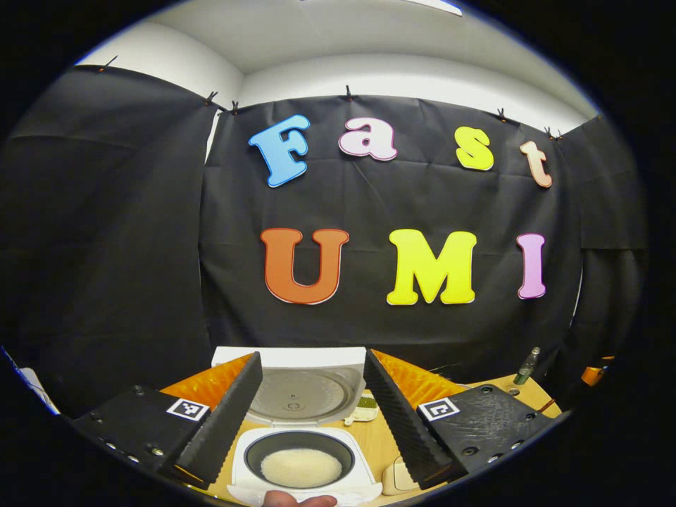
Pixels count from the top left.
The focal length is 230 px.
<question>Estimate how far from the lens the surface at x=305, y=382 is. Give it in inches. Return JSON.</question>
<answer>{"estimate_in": 10.4}</answer>
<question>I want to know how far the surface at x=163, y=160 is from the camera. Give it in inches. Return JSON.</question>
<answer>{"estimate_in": 21.4}</answer>
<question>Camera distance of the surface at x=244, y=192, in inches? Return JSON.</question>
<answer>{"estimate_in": 30.8}</answer>
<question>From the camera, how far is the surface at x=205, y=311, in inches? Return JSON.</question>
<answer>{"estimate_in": 29.1}</answer>
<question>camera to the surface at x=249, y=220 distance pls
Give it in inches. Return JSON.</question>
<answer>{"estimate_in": 30.7}</answer>
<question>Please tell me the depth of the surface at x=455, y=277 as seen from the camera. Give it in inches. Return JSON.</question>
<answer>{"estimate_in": 28.5}</answer>
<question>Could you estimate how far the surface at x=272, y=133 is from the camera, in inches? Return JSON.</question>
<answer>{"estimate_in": 30.6}</answer>
